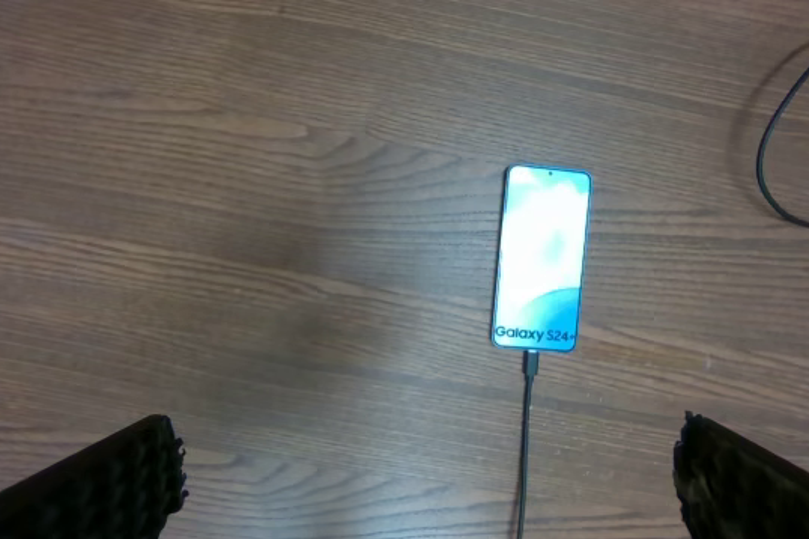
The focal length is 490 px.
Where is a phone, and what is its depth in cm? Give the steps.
Location: (545, 217)
Endpoints: (533, 348), (550, 167)
Size in pixels = √((550 - 533)² + (348 - 167)²) = 182 px
True size ≈ 15.6 cm
Depth = focal length × true size / size in pixels = 490 × 15.6 / 182 = 42.0 cm
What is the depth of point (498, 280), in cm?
42.2
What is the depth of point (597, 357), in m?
0.436
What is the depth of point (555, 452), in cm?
43.4
